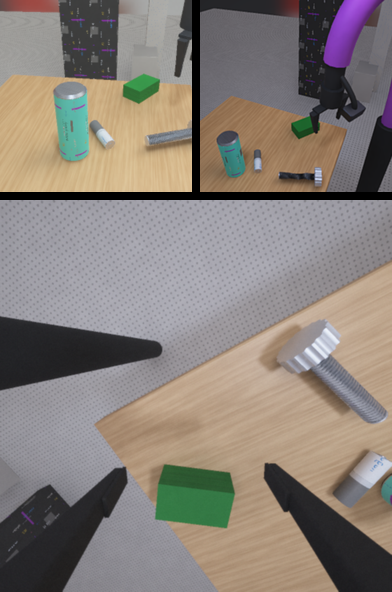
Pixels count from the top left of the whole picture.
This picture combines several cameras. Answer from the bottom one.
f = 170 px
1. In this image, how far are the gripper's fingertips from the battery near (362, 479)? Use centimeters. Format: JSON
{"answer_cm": 21.7}
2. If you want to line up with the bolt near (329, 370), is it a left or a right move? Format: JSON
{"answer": "right"}
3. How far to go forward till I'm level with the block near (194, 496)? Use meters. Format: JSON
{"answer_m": 0.071}
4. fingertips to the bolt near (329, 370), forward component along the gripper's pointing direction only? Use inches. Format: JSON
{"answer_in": 2.3}
